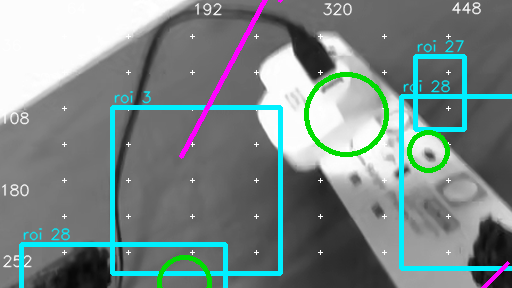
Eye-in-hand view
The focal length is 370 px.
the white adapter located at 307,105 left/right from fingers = Right by 1.7 cm.
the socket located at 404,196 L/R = Right.
